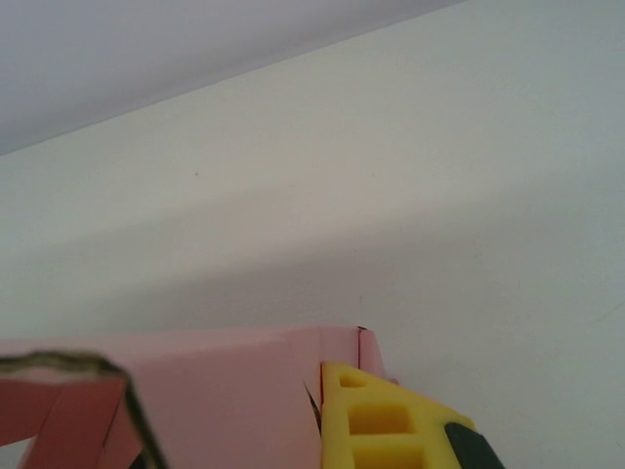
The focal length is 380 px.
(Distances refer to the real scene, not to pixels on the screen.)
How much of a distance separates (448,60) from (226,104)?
227 mm

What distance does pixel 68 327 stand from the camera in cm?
26.2

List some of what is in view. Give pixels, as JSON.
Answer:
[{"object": "paper box", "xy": [216, 392]}]

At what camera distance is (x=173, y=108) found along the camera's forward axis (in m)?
0.437

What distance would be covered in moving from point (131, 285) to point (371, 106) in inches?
9.34

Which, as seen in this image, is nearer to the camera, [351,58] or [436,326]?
[436,326]

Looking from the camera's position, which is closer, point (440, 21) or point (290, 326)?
point (290, 326)

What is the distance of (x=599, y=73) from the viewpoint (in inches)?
10.57

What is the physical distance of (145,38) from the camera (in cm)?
44.1

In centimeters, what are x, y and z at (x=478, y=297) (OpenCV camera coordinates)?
(8.3, 3.2, 19.1)

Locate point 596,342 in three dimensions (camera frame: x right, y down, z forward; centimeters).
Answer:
(12.2, 4.7, 16.3)

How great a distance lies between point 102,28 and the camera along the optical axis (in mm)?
429

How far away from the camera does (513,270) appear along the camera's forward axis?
19.5cm

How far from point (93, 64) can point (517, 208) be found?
495mm

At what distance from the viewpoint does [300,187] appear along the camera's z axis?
28.6 centimetres

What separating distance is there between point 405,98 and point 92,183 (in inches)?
12.37

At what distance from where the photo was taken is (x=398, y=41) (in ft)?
1.259

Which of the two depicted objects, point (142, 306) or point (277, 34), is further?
point (277, 34)
